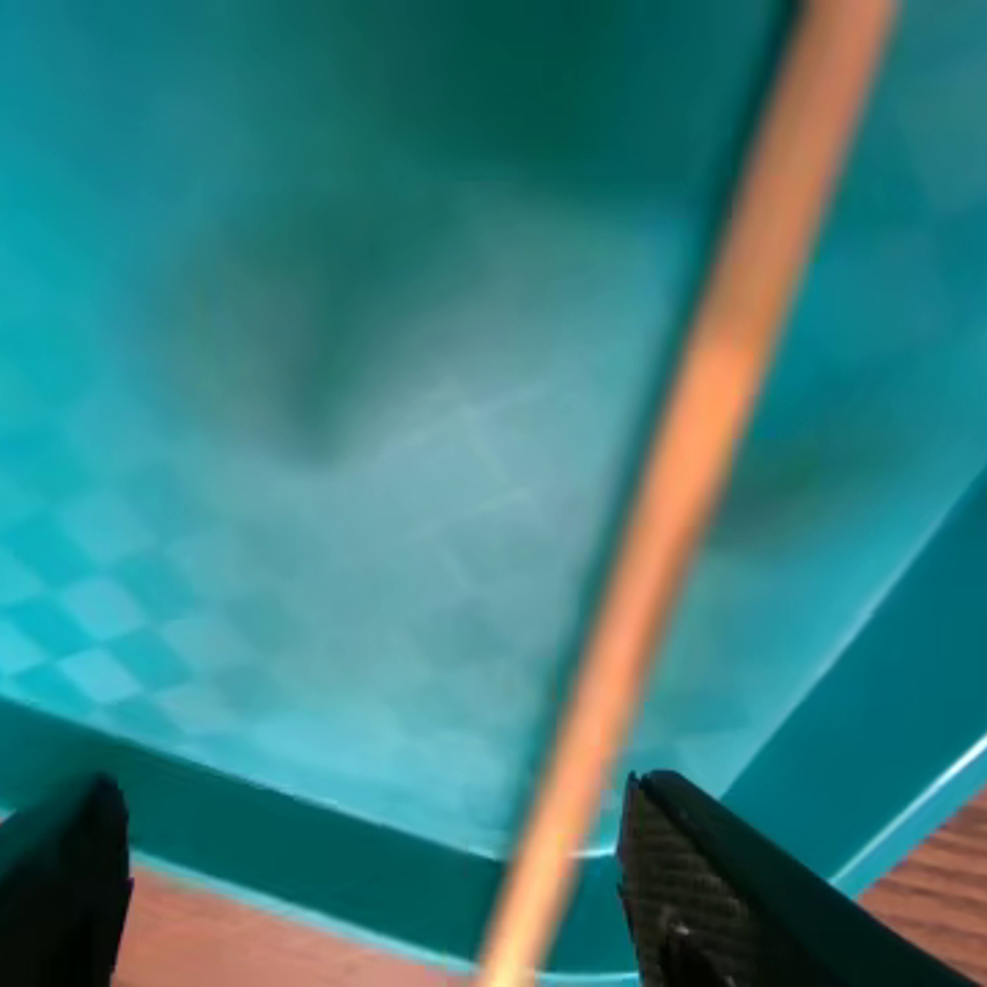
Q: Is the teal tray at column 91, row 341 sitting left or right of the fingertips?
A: left
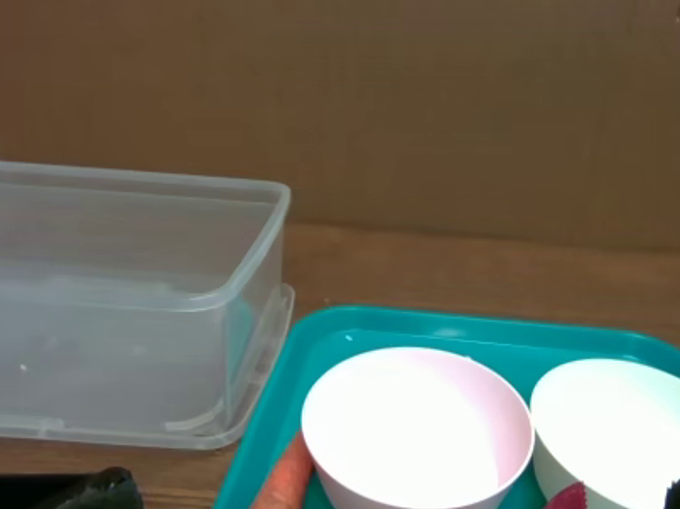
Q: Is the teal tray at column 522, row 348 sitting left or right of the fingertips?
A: right
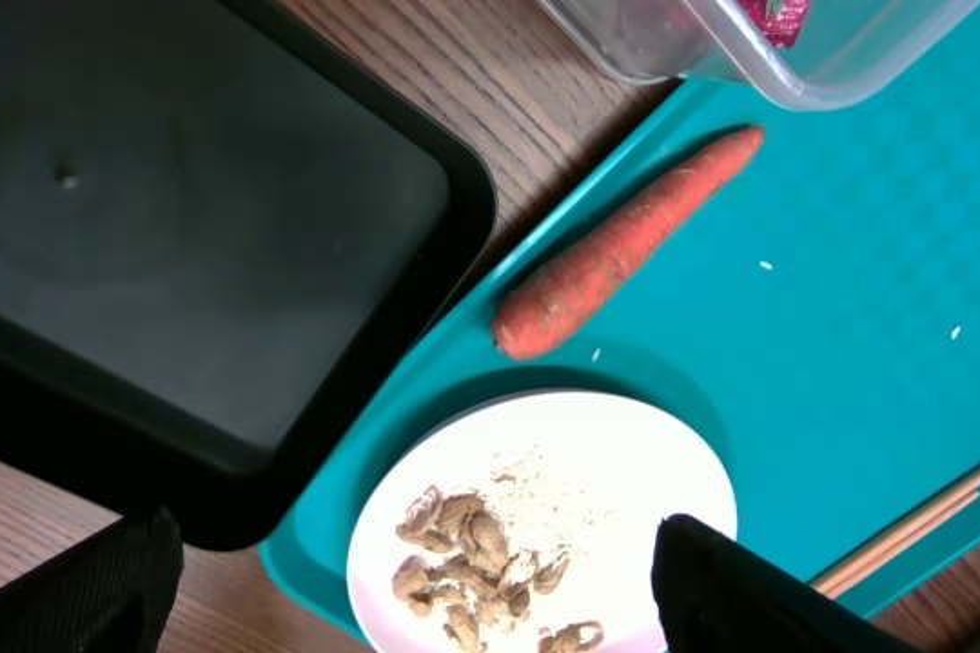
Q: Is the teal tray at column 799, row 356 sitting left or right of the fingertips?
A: right
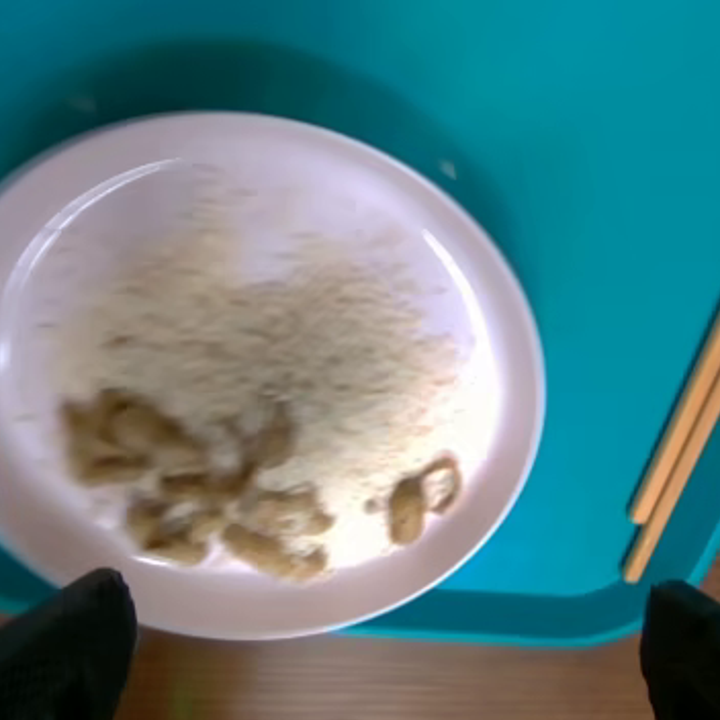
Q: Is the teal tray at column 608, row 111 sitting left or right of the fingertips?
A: right
